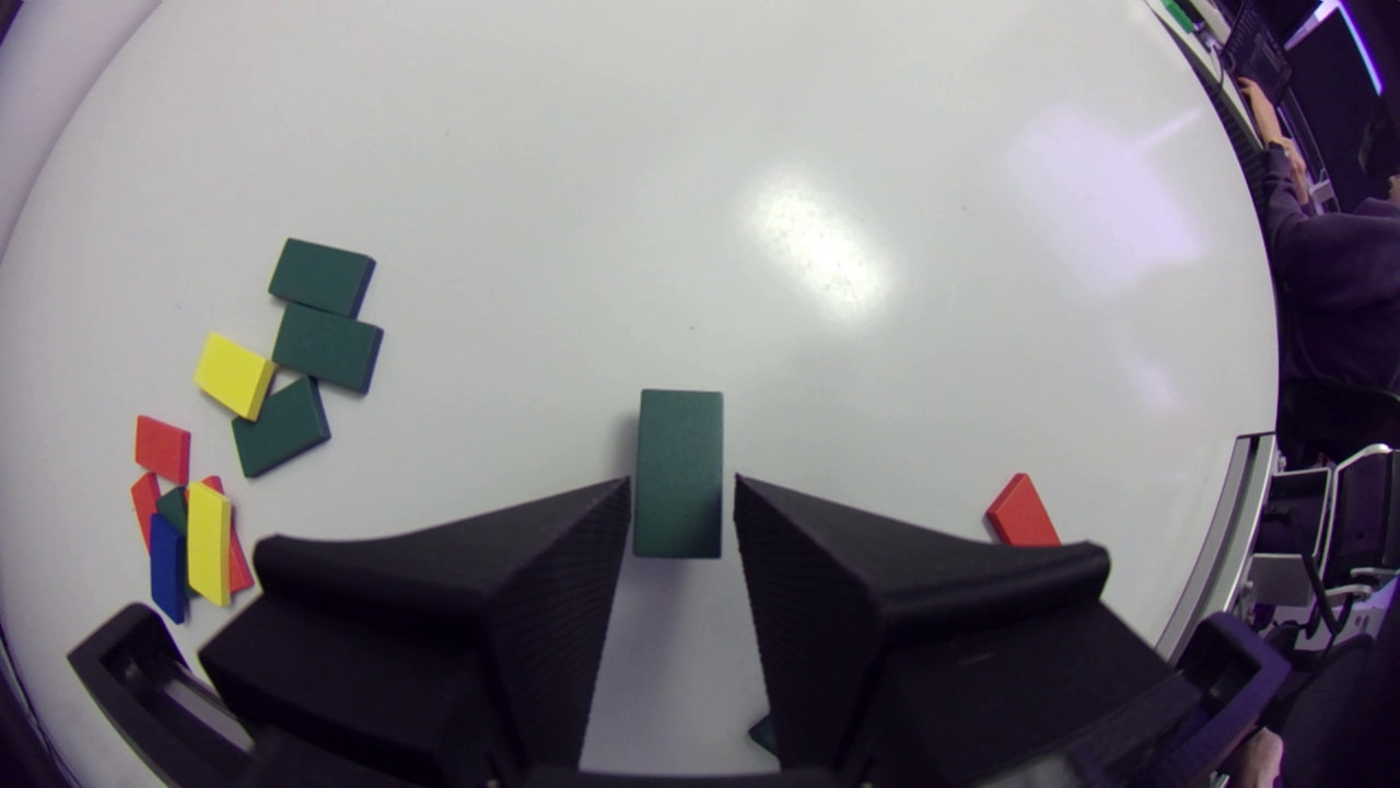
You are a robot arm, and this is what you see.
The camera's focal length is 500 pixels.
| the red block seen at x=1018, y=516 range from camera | 5.5 in |
